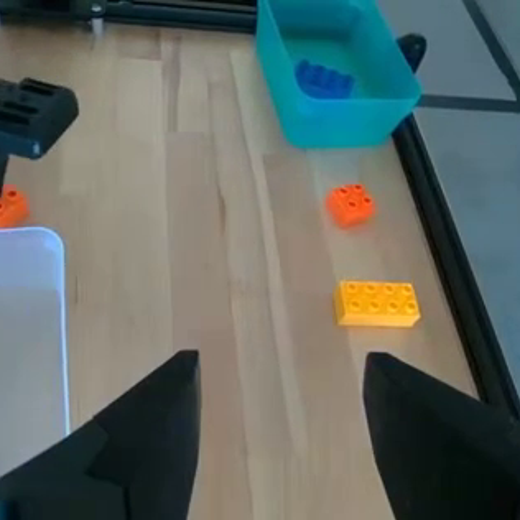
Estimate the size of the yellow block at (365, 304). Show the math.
True size: about 7.0 cm
Opposite edges: (334, 304), (417, 304)
Size in the image = 417 - 334 = 83 px
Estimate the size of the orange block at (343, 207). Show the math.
True size: about 3.8 cm
Opposite edges: (330, 214), (367, 196)
Size in the image = sqrt((367 - 330)^2 + (214 - 196)^2) = 41 px
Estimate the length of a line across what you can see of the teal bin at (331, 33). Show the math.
True size: about 14.7 cm
Opposite edges: (264, 74), (412, 74)
Size in the image = 412 - 264 = 148 px
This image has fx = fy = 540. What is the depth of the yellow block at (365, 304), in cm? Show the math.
Distance = focal length * true size / size in the image = 540 * 7.0 / 83 = 45.5 cm
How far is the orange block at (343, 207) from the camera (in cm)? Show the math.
Distance = focal length * true size / size in the image = 540 * 3.8 / 41 = 50.0 cm
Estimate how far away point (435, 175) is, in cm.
53.6
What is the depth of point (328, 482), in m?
0.379
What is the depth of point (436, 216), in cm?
50.7
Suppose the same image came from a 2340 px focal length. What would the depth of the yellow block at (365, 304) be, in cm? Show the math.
Distance = focal length * true size / size in the image = 2340 * 7.0 / 83 = 197.3 cm
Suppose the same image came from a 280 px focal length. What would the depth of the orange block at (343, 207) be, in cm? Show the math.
Distance = focal length * true size / size in the image = 280 * 3.8 / 41 = 26.0 cm
